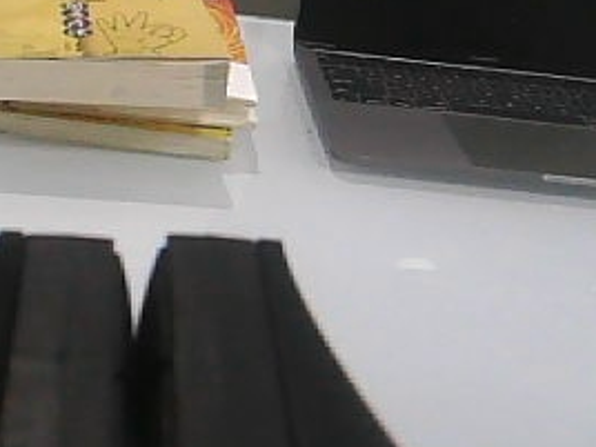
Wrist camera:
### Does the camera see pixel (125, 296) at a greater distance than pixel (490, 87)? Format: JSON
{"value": false}

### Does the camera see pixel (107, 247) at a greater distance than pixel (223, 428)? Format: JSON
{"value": true}

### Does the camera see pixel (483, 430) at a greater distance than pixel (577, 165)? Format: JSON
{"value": false}

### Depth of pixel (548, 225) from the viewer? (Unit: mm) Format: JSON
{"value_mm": 645}

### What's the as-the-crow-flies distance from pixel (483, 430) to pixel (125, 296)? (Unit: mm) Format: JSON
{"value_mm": 374}

